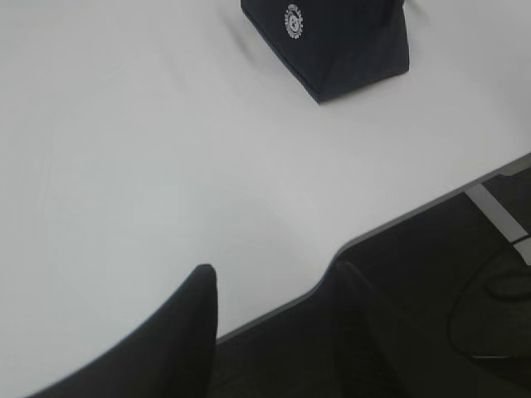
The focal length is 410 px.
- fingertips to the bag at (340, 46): 0.343 m
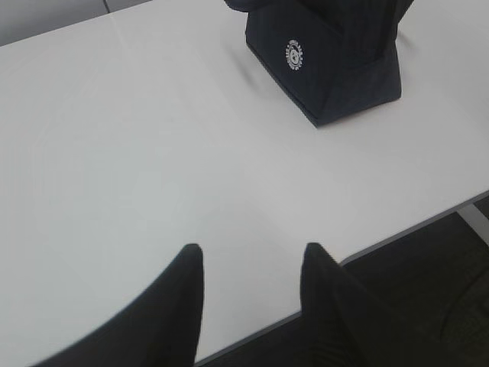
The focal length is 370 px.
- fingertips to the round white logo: 0.374 m
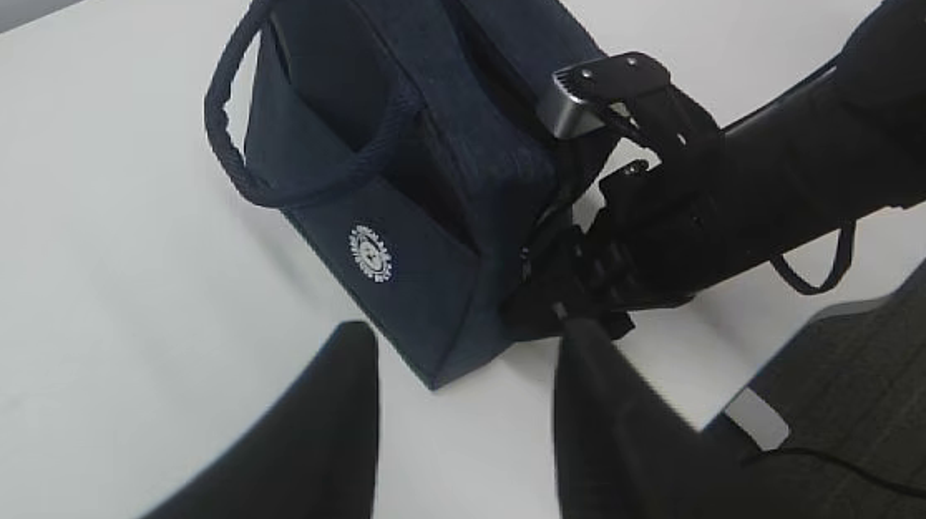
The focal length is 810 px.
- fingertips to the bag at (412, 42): 0.257 m
